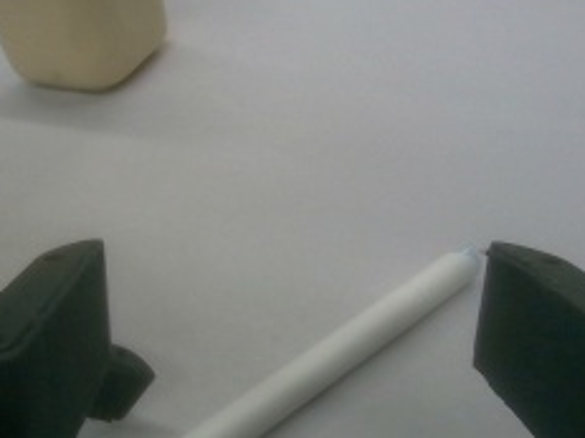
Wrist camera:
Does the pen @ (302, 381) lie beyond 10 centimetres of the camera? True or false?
True
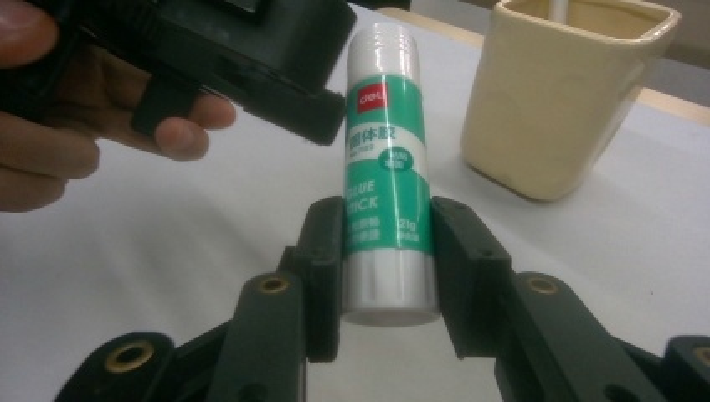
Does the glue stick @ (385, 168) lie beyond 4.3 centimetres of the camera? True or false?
True
